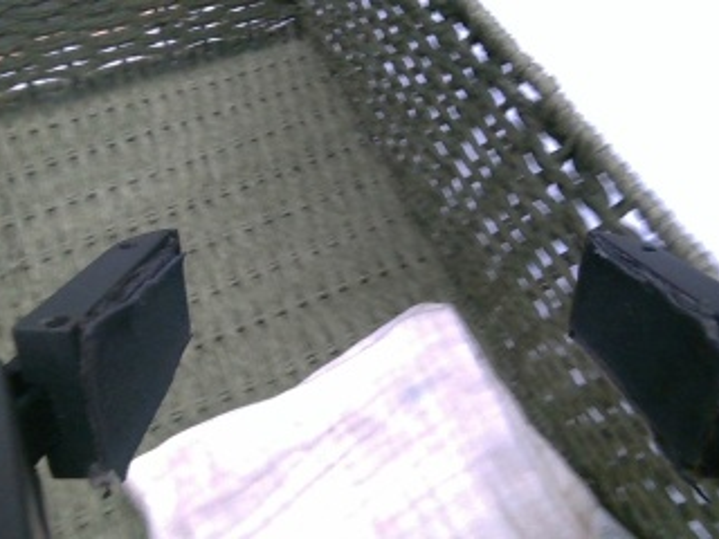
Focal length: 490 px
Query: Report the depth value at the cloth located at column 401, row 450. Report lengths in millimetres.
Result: Approximately 183 millimetres
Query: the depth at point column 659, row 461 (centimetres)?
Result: Approximately 15.5 centimetres
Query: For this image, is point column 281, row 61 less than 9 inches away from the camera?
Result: No
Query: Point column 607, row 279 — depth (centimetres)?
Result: Approximately 9.2 centimetres
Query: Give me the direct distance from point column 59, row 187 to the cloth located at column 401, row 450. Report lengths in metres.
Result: Approximately 0.217 metres
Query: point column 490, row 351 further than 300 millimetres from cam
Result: No
